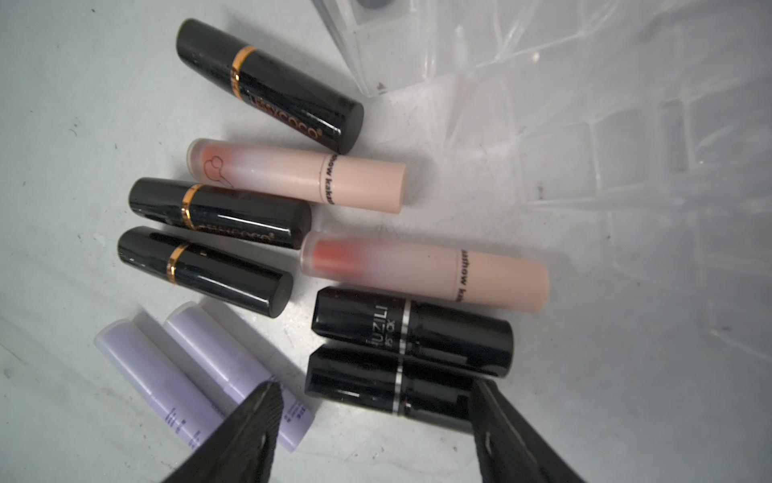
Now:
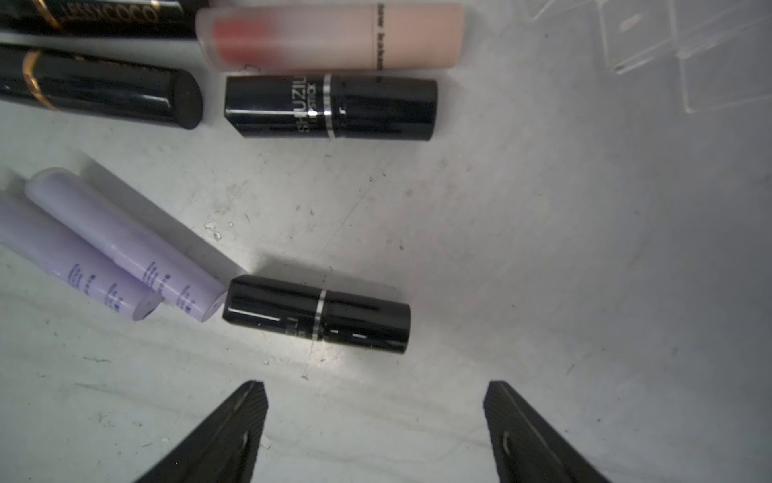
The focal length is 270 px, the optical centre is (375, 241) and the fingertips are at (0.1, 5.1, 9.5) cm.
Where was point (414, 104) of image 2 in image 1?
[490, 350]
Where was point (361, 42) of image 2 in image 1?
[444, 279]
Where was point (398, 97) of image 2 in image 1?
[474, 341]
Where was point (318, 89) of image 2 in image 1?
[397, 324]
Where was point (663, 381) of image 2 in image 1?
out of view
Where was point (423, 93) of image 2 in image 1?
[499, 341]
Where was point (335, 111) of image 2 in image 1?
[410, 344]
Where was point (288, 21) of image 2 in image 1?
[378, 255]
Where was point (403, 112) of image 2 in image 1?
[478, 357]
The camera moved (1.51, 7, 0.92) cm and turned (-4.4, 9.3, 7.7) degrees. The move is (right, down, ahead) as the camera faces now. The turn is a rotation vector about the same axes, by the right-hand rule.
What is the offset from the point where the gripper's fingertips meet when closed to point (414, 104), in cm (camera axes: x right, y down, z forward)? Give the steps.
Same point in image 1: (490, 350)
Lens distortion: small
With the camera's turn undone = (490, 350) rotated by (4.4, -9.3, -7.7) degrees = (450, 309)
Parallax in y = 309 − 104 = 205 px
Pixels from centre = 309 − 241 = 68 px
Depth = (focal length × move down − pixels from centre × move ahead) ÷ parallax = (270 × 7 − 68 × 0.92) ÷ 205 = (1890 − 62.56) ÷ 205 = 1827.44 ÷ 205 = 8.9 cm
Right of the camera ≈ 1.3 cm
Down from the camera ≈ -4.2 cm
From the fingertips = (right, down, depth) − fingertips = (1.3, -4.2, 8.9) − (0.1, 5.1, 9.5) = (1.2, -9.3, -0.6) cm
Is that point where the fingertips would close? no
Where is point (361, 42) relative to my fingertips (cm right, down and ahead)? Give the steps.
Same point in image 1: (444, 279)
Lens distortion: small
With the camera's turn undone = (444, 279) rotated by (4.4, -9.3, -7.7) degrees = (402, 251)
Parallax in y = 251 − 42 = 209 px
Pixels from centre = 251 − 241 = 10 px
Depth = (focal length × move down − pixels from centre × move ahead) ÷ parallax = (270 × 7 − 10 × 0.92) ÷ 209 = (1890 − 9.2) ÷ 209 = 1880.8 ÷ 209 = 9.0 cm
Right of the camera ≈ -0.5 cm
Down from the camera ≈ -6.2 cm
From the fingertips = (right, down, depth) − fingertips = (-0.5, -6.2, 9.0) − (0.1, 5.1, 9.5) = (-0.6, -11.3, -0.5) cm
Is that point where the fingertips would close? no
